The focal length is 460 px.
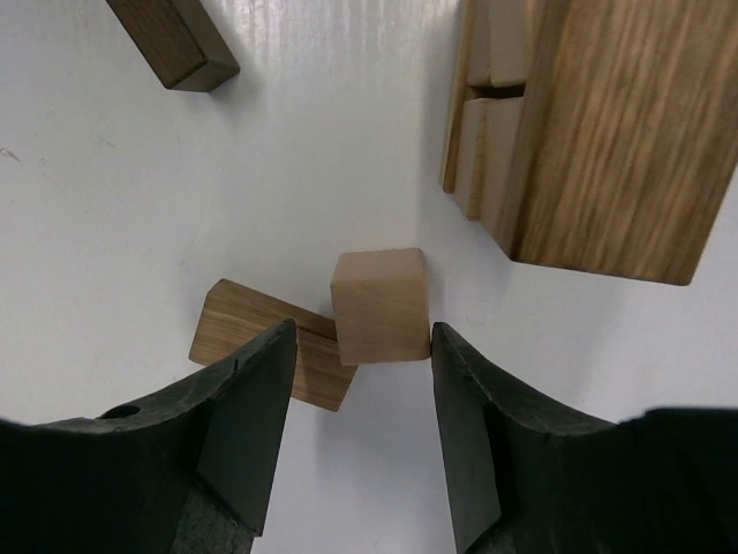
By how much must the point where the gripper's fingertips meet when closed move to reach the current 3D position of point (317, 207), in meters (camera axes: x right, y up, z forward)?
(-0.016, 0.042, 0.011)

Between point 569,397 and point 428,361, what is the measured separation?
60 mm

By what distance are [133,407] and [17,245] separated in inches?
5.23

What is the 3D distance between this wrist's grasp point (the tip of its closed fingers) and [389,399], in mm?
51

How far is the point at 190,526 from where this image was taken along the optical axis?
2.85 inches

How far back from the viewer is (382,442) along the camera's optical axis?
0.195m

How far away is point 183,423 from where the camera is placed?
6.8cm

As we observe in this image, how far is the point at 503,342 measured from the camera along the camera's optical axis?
0.176 m

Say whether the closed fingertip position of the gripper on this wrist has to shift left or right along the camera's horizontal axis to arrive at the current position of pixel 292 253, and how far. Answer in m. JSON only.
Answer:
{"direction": "left", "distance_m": 0.026}

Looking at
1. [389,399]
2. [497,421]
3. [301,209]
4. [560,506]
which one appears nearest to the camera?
[560,506]

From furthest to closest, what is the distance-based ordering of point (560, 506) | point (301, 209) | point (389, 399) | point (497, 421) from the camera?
point (389, 399) > point (301, 209) > point (497, 421) > point (560, 506)

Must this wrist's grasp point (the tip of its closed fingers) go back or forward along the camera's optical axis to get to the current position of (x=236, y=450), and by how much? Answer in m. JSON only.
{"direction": "back", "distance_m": 0.060}

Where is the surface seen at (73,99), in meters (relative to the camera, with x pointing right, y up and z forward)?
(-0.102, 0.058, 0.150)

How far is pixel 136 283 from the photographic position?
0.564 ft

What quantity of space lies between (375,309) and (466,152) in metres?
0.054

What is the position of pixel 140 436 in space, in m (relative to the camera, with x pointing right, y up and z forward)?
(-0.029, -0.020, 0.055)

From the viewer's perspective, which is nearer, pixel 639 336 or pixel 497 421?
pixel 497 421

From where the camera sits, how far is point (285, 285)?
17.1cm

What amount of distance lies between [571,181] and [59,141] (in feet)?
0.546

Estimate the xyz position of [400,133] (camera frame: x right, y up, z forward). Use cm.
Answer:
(0.7, 4.7, 15.1)

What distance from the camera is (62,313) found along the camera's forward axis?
0.581 feet

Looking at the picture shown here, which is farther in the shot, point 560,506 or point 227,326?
point 227,326

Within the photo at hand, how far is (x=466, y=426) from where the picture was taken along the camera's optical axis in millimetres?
86

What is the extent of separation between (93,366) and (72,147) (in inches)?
3.46

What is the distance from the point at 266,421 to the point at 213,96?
105 mm

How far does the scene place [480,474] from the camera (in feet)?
0.239

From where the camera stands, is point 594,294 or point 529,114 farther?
point 594,294
